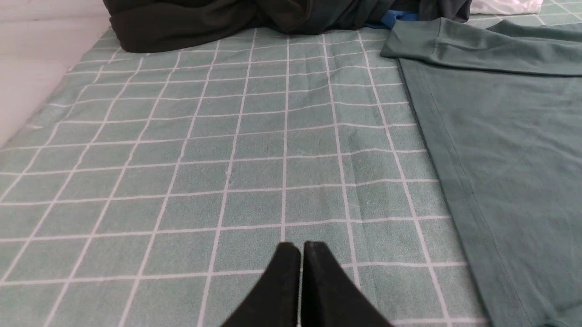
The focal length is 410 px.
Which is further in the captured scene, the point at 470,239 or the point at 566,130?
the point at 566,130

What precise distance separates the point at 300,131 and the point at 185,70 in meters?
0.209

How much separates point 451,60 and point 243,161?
0.270 metres

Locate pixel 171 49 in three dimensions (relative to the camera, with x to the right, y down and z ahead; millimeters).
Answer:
(-168, -164, 568)

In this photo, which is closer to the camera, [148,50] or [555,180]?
[555,180]

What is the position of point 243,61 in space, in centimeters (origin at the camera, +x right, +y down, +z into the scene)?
(-6.3, -13.8, 52.6)

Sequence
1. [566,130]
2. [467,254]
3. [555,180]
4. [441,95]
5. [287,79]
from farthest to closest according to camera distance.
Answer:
[287,79] > [441,95] > [566,130] > [555,180] > [467,254]

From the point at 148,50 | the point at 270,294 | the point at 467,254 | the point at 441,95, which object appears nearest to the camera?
the point at 270,294

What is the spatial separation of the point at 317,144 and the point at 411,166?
86 millimetres

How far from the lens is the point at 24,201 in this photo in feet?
1.142

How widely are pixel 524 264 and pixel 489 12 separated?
1.434 ft

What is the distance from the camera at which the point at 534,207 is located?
0.296 meters

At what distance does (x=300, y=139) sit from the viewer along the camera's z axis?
1.261 feet

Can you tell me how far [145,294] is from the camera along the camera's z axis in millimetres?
267

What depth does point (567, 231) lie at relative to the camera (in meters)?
0.278

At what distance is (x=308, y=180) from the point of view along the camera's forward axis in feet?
1.111

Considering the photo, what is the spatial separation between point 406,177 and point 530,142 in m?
0.116

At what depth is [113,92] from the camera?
484 millimetres

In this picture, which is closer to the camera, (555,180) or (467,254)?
(467,254)

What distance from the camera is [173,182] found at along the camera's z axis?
351mm

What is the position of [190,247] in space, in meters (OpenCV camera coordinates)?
(-0.074, 0.057, 0.295)

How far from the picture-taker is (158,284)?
0.272 metres

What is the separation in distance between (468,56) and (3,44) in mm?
717
